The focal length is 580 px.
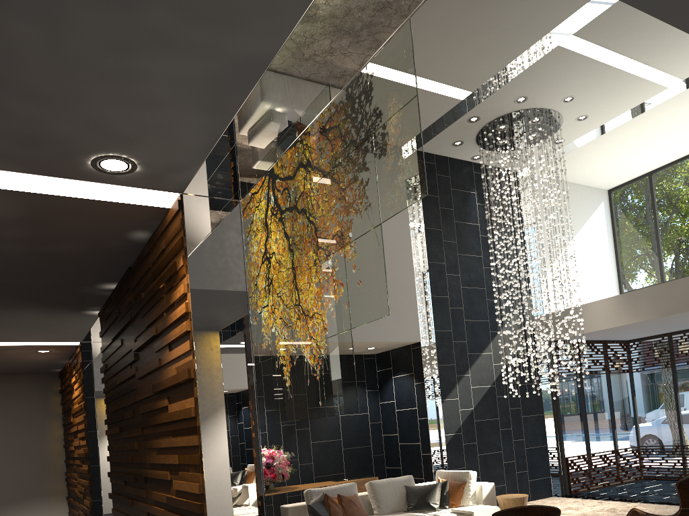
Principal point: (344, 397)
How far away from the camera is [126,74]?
1921 millimetres

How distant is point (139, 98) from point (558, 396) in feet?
31.7

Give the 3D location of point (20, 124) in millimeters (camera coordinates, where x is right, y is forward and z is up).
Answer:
(-1204, 2156, 1014)

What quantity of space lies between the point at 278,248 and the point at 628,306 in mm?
6697

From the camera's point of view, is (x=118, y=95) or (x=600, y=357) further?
(x=600, y=357)

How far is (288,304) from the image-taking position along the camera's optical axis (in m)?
4.71

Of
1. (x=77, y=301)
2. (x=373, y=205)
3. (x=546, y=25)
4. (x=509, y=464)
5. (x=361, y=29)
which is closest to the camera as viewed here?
(x=361, y=29)

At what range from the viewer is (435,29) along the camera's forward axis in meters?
6.52

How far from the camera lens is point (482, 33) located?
6.68 m

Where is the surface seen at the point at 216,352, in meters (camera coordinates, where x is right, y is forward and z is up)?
(-0.64, 2.90, 0.22)

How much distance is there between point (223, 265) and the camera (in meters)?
2.96

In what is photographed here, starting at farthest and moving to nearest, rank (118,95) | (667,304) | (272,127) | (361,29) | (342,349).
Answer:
(667,304), (342,349), (272,127), (118,95), (361,29)

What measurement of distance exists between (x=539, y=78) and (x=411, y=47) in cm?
550

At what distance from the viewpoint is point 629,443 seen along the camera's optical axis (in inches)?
454

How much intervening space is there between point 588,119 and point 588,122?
9 centimetres

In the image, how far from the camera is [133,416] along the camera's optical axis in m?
4.13

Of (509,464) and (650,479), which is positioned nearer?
(509,464)

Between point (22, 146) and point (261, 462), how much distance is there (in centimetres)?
172

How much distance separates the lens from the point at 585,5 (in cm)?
635

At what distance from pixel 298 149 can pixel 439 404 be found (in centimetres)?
548

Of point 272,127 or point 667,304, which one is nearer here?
point 272,127

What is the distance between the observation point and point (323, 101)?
218cm

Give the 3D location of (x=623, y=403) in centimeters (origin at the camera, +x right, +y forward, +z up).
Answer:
(555, 1154, -13)
